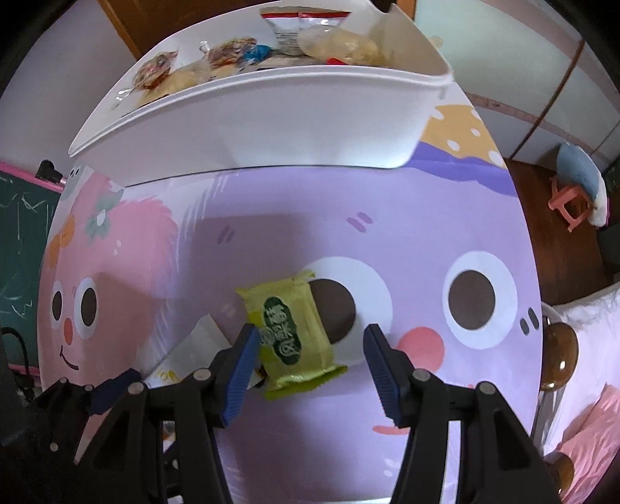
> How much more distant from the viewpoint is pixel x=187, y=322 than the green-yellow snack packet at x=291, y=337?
about 2.6cm
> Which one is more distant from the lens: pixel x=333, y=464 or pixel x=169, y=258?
pixel x=169, y=258
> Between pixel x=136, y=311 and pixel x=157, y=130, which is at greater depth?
pixel x=136, y=311
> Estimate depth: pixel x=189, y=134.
about 12.5cm
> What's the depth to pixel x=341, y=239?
about 15.0cm
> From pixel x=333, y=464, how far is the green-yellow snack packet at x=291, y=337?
about 9.4cm
